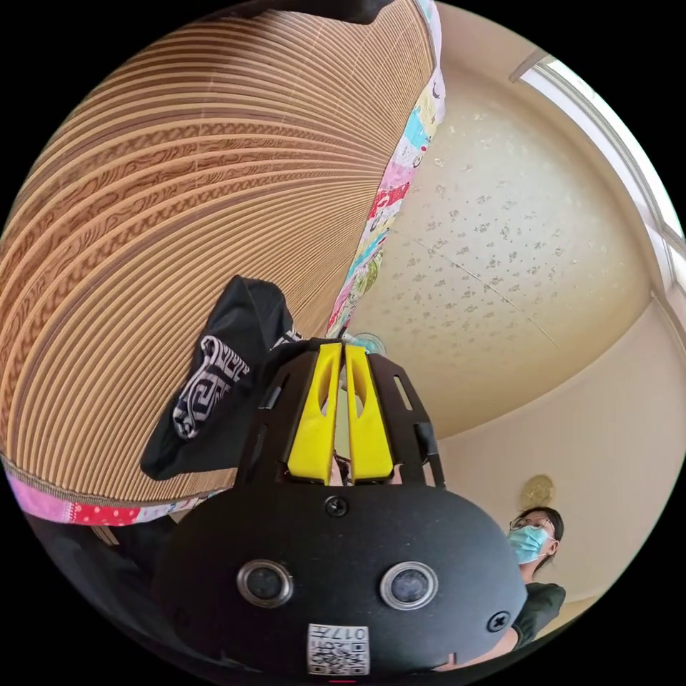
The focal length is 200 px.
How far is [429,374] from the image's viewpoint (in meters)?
2.164

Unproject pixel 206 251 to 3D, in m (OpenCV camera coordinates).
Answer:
(-0.117, -0.083, 0.133)

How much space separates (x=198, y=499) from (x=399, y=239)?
1556mm

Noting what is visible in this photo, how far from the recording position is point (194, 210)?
3.83 inches

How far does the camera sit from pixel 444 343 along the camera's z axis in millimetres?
1767

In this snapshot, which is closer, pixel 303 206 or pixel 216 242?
pixel 216 242

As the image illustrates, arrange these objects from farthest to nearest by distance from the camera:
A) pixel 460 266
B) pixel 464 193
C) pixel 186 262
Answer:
pixel 460 266, pixel 464 193, pixel 186 262

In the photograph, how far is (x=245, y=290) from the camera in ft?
0.626

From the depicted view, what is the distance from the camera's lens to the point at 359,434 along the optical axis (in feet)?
0.241

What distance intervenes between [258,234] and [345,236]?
362 millimetres

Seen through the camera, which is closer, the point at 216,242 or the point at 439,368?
the point at 216,242

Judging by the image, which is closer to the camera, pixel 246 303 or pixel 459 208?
pixel 246 303

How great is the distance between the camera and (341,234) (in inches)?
17.49

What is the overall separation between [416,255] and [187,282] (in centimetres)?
143.2

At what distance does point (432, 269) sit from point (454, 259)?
0.170 m

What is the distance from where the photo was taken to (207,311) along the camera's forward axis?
0.553ft

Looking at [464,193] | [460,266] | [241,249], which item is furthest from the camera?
[460,266]

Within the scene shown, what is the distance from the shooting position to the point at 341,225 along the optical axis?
414 millimetres

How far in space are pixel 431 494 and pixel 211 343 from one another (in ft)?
0.669

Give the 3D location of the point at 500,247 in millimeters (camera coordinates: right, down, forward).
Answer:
(1015, -672, 985)

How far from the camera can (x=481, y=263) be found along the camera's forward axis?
3.685 feet

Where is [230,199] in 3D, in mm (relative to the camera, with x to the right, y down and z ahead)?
(-96, -125, 122)

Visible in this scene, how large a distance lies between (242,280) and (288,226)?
0.104 meters
